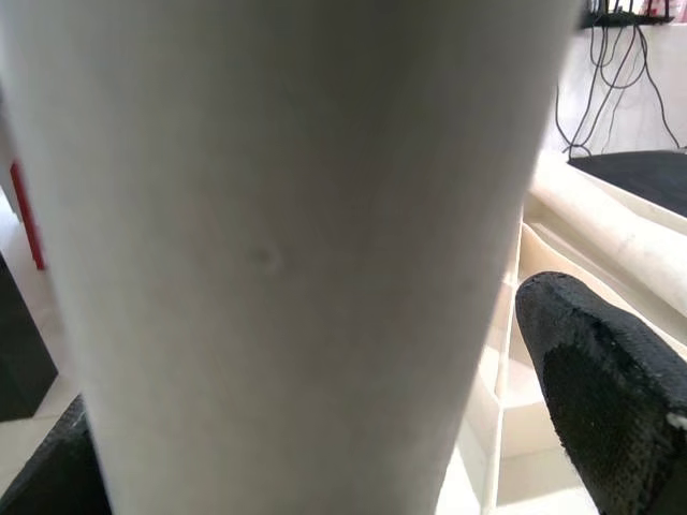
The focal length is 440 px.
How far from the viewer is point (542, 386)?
8.4cm

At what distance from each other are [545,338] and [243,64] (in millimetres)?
73

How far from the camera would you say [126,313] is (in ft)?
0.18

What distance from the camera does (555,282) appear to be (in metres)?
0.09

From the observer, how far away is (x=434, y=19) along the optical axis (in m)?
0.04

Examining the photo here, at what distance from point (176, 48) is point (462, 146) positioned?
0.03m

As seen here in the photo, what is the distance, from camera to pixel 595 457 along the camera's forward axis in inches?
2.68

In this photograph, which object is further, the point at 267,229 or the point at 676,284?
the point at 676,284

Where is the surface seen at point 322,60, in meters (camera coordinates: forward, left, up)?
(0.042, 0.002, 0.018)

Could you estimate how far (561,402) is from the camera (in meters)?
0.08

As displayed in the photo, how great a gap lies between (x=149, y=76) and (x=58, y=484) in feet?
0.19

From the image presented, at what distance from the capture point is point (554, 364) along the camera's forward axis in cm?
8.0

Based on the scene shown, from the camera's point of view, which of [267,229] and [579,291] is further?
[579,291]

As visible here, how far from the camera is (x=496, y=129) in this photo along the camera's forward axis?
0.05 metres

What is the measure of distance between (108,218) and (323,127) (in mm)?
27

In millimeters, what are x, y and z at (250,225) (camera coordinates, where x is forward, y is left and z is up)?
(48, 10, 3)

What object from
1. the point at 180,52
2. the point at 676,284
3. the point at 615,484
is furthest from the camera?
the point at 676,284

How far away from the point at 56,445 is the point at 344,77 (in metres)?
0.07

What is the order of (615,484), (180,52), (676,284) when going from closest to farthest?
1. (180,52)
2. (615,484)
3. (676,284)

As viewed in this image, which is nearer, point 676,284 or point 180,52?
point 180,52

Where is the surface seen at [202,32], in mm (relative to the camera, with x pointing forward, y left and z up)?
(42, 14, 21)

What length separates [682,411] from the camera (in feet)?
0.18
